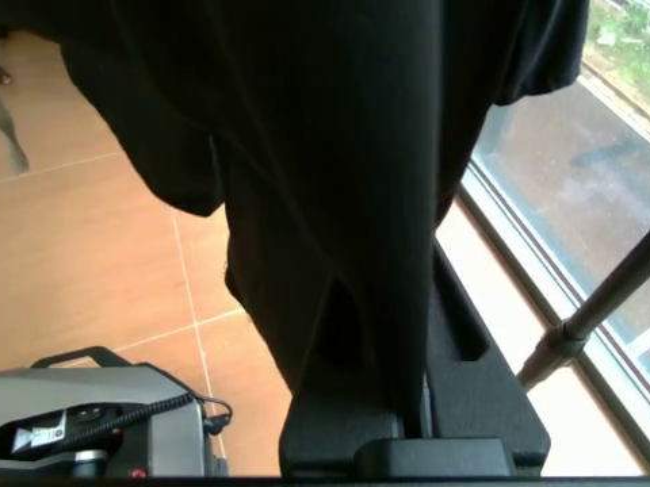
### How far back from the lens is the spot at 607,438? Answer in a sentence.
From the lens, the spot at 607,438 is about 111.9 cm away.

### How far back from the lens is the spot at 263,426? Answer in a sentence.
From the lens, the spot at 263,426 is about 107.8 cm away.

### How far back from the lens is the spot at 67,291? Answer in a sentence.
From the lens, the spot at 67,291 is about 129.3 cm away.

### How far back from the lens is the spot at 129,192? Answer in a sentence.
From the lens, the spot at 129,192 is about 151.2 cm away.

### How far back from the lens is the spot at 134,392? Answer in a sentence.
From the lens, the spot at 134,392 is about 89.4 cm away.

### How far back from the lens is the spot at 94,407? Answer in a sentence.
From the lens, the spot at 94,407 is about 88.8 cm away.

